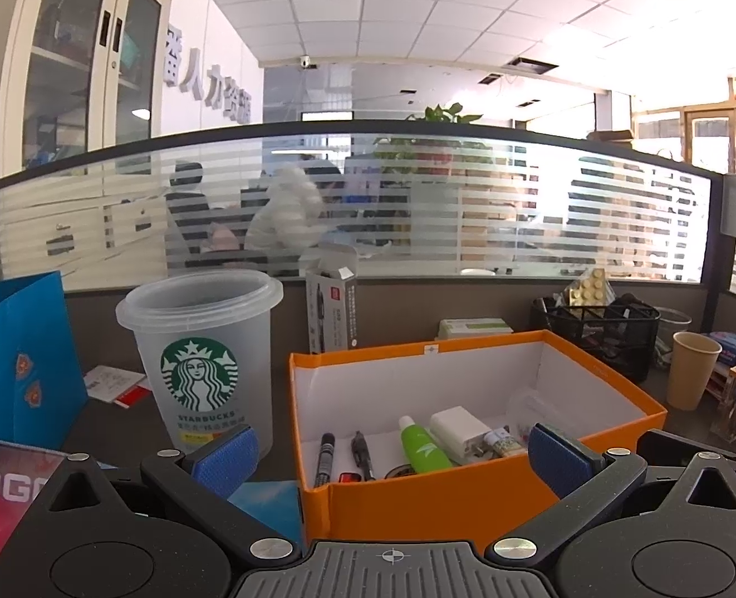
Q: Camera distance of the spot at pixel x=481, y=48 (cm)?
A: 387
Q: distance from camera to the spot at pixel x=208, y=172 (cm)?
A: 53
Q: Can you tell how far the spot at pixel x=634, y=78 is from the camera (cm)?
A: 380
Q: In terms of depth, which comes first from the camera: the spot at pixel x=653, y=224 or the spot at pixel x=452, y=537?
A: spot at pixel x=452, y=537
